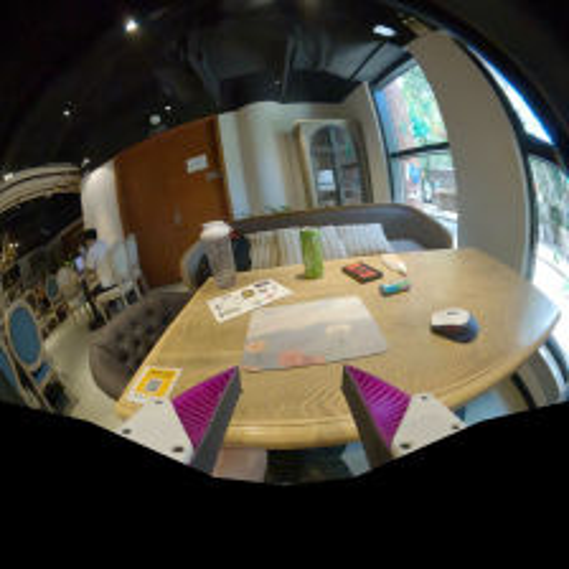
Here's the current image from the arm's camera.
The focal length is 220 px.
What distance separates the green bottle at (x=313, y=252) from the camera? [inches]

25.1

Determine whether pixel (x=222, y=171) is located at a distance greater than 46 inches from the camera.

Yes.

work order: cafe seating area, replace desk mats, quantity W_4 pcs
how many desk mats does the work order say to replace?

the work order says to replace W_4 pcs.

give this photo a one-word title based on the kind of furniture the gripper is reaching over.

table

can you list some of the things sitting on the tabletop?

there's a computer mouse, a mat with flowers on it, a green bottle, a clear tumbler, a printed sheet and a few small items.

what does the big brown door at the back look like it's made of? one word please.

wood

